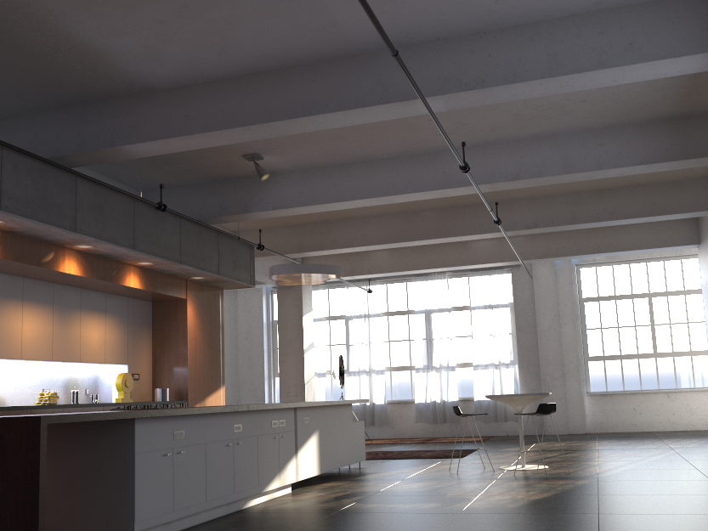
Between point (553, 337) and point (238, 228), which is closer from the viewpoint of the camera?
point (238, 228)

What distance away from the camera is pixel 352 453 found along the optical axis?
10032mm

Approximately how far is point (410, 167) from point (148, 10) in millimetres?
4353

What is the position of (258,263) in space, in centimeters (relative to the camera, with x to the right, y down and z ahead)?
(-179, -3, 1417)

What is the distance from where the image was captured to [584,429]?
16.3m

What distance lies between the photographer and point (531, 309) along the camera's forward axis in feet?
55.9

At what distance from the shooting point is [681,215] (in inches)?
441

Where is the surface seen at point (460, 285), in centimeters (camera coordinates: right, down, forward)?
(250, 48, 1772)

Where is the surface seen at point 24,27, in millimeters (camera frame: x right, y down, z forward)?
(-2589, -1865, 5974)

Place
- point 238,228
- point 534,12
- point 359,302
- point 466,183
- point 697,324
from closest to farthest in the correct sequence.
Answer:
point 534,12, point 466,183, point 238,228, point 697,324, point 359,302

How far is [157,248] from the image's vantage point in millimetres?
8928

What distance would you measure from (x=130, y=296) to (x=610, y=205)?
7131 millimetres

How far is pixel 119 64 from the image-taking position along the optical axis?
21.9 feet

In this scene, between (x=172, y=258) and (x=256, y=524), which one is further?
(x=172, y=258)

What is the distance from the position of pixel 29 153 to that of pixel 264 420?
3340mm

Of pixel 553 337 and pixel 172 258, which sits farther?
pixel 553 337

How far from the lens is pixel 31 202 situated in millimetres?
6963

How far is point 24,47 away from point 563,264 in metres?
13.1

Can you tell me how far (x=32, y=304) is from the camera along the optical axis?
8.31 m

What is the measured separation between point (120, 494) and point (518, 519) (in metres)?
3.00

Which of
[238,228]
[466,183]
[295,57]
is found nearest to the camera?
[295,57]

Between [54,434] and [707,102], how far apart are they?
23.6ft

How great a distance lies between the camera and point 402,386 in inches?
700
